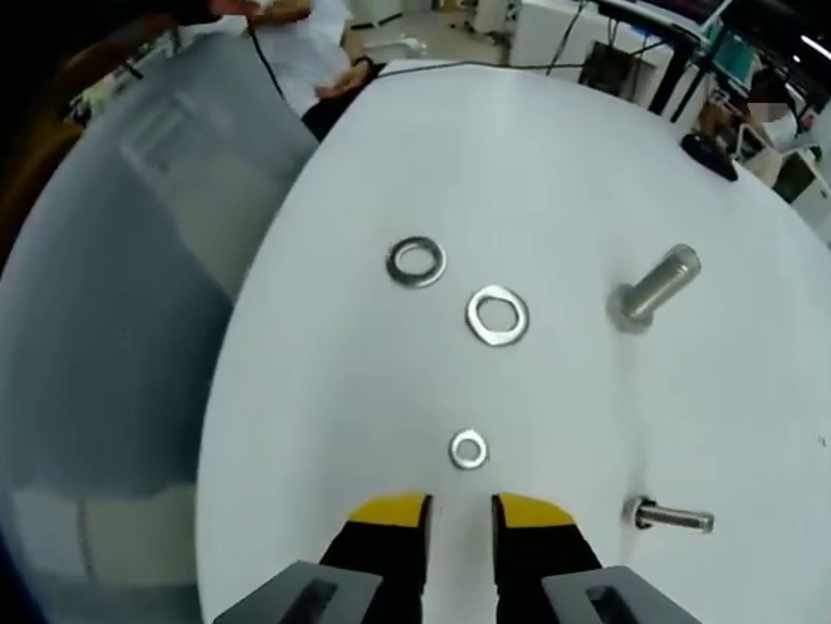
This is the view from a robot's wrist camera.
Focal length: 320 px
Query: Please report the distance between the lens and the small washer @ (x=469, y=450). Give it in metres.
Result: 0.150 metres
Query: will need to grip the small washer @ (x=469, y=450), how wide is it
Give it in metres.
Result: 0.019 metres
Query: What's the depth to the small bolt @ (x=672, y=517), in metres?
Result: 0.106 metres
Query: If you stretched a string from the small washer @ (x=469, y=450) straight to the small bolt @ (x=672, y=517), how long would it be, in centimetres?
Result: 10.7 centimetres
